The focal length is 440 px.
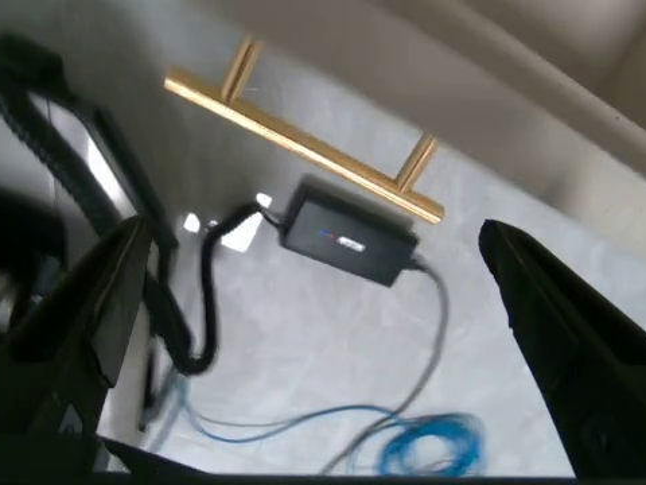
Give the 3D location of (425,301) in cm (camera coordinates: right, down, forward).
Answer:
(17.4, 10.1, 77.2)

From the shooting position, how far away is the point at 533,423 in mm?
950

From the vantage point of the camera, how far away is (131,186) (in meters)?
0.386

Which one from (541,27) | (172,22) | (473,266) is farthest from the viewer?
(473,266)

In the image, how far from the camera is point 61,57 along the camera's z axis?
1.702 ft

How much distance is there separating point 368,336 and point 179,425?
396 millimetres

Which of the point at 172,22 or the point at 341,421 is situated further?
the point at 341,421

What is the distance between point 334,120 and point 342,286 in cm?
26.8

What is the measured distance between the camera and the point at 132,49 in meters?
0.534

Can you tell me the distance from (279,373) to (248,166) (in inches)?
15.29

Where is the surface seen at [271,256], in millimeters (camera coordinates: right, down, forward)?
(-82, 22, 682)

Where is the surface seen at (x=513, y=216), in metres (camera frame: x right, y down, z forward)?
(0.298, -0.041, 0.721)

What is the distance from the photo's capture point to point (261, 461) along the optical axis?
89.0cm

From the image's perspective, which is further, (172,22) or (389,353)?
(389,353)

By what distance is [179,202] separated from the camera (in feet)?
2.060

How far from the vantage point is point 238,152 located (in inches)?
24.09

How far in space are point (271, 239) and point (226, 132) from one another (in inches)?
6.75

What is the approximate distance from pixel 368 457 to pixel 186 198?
662 mm

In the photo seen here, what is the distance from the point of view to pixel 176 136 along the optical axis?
1.930 feet

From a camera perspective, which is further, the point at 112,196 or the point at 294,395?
the point at 294,395

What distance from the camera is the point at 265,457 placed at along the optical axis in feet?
2.909

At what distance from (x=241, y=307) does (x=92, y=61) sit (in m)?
0.416

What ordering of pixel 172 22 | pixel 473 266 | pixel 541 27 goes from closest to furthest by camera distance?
pixel 541 27
pixel 172 22
pixel 473 266
